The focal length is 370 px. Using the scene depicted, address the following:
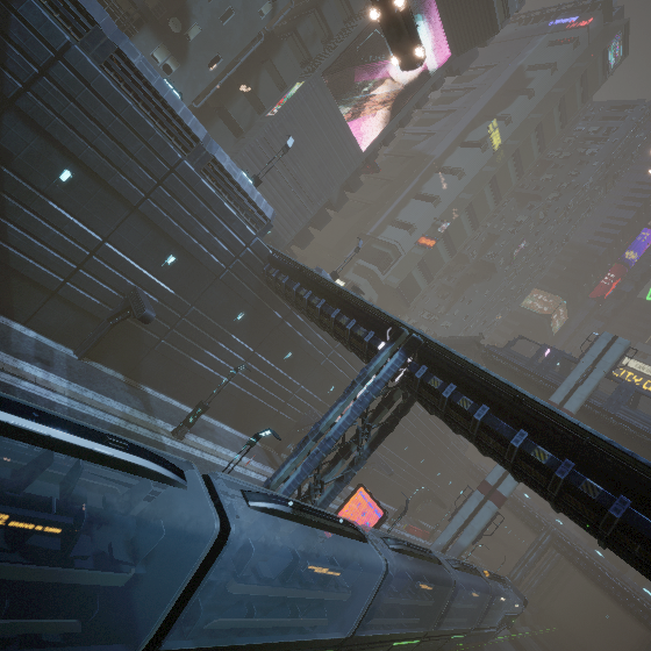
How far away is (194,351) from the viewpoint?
81.0 ft

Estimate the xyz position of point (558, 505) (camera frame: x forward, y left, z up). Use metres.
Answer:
(10.75, -6.74, -5.19)

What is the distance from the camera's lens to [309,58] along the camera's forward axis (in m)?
35.0

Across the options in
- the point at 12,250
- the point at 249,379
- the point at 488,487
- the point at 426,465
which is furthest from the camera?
the point at 426,465

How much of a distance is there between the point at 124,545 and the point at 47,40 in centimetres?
1951

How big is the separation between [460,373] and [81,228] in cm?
1895

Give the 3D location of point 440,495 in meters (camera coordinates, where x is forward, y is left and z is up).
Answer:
(57.09, -17.58, -26.15)

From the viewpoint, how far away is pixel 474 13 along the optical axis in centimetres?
3650

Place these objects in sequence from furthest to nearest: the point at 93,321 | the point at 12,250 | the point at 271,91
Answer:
the point at 271,91, the point at 93,321, the point at 12,250

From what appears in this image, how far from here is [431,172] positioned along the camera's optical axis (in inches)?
2464

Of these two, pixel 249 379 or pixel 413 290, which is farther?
pixel 413 290

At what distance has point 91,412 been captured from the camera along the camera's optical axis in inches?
672

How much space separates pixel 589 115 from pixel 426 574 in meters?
95.7

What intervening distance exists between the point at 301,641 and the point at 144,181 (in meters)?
20.6

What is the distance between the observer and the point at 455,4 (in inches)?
1419

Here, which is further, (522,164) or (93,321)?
(522,164)

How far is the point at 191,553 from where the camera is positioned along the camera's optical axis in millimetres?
7718

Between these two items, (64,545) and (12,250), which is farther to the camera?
(12,250)

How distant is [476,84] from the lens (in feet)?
228

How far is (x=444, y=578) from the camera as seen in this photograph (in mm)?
19076

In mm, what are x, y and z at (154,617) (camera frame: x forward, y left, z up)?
(7370, 3397, -5794)

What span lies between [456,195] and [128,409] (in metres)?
57.7

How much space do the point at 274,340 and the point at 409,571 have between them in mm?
16779
